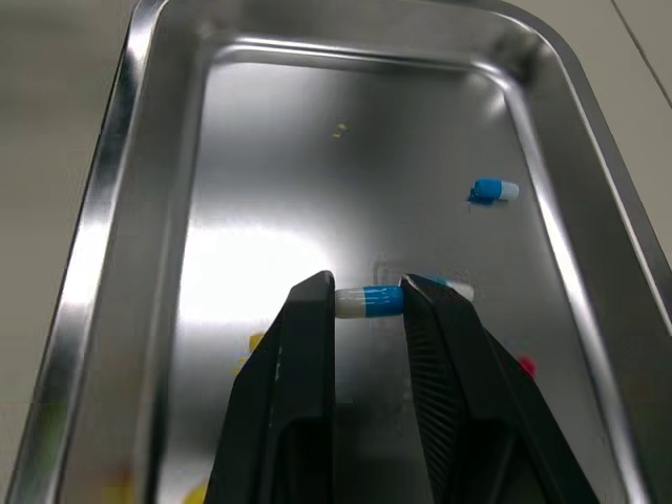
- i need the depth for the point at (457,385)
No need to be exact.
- Around 6 centimeters.
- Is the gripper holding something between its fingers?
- Yes, it is holding something between its fingers.
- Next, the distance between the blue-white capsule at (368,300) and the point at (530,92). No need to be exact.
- My estimate is 18 centimeters.
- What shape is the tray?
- The tray is a rectangle with rounded corners.
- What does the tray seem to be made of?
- Shiny metal, likely stainless steel
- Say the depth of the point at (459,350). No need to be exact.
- The depth is 7 centimeters.
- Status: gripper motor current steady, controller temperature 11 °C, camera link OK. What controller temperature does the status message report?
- The controller temperature is 11 °C.
